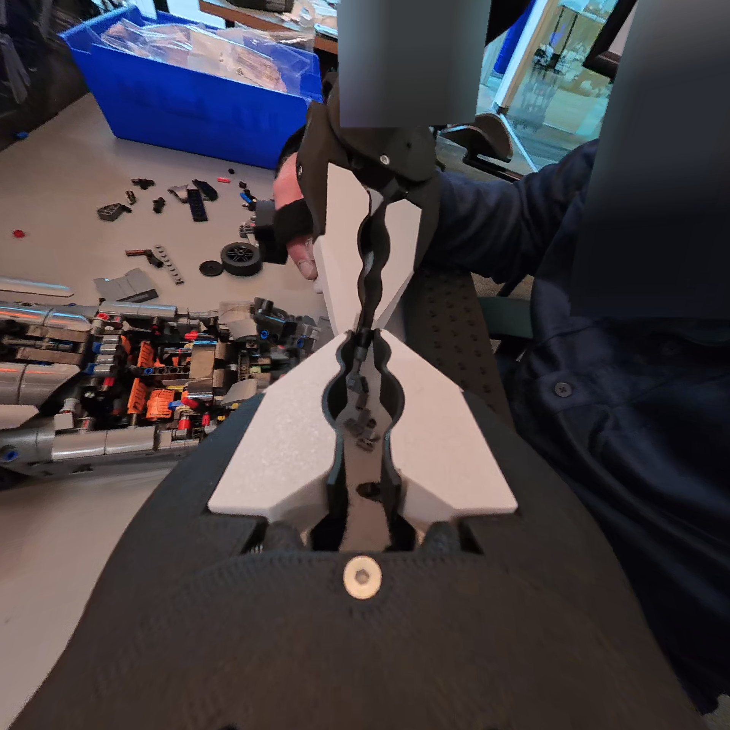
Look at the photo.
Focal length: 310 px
In camera coordinates, pixel (487, 234) has a depth of 377 mm.
Along the camera's viewing axis, pixel (719, 544) is 212 mm out.
Pixel (42, 570) is more remote from the camera than pixel (622, 609) by 130 mm.
From the camera's viewpoint, the farther of pixel (281, 25) and pixel (226, 497) is pixel (281, 25).
The depth of pixel (547, 332) is 328 mm.
